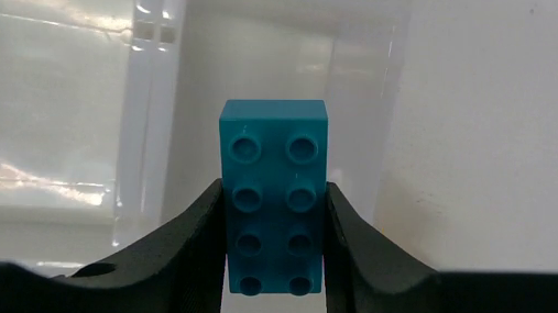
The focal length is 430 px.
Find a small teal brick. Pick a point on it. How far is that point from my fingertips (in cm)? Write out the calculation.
Where the fingertips would meet: at (277, 188), depth: about 14.9 cm
Small teal brick: at (272, 140), depth: about 12.6 cm
Ahead = object depth - fingertip depth = 12.6 - 14.9 = -2.3 cm
Right of the fingertips: about -0.1 cm
Down from the fingertips: about -1.7 cm
Total distance = sqrt(ahead^2 + right^2 + down^2) = sqrt((-2.3)^2 + (-0.1)^2 + (-1.7)^2) = 2.9 cm
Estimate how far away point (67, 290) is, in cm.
4.1
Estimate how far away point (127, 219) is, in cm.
19.4
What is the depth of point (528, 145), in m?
0.343
